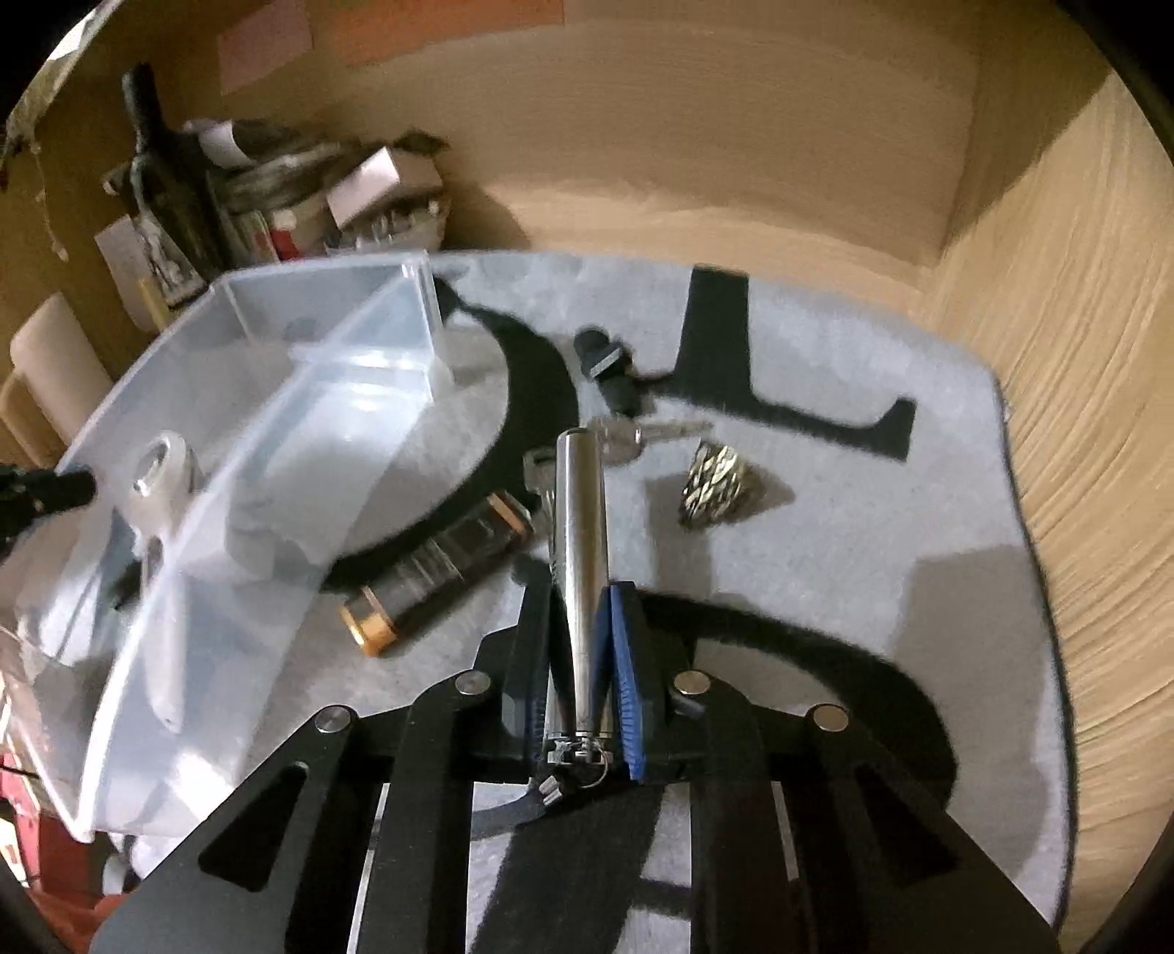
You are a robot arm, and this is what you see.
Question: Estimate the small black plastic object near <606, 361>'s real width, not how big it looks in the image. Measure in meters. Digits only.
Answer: 0.022

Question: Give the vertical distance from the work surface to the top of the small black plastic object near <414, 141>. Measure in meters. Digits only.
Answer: 0.109

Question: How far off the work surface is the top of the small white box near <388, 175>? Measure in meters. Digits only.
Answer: 0.099

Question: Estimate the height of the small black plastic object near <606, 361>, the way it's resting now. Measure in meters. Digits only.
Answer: 0.022

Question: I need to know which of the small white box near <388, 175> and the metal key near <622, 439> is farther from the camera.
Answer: small white box

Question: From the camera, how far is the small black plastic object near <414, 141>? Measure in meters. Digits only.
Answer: 0.271

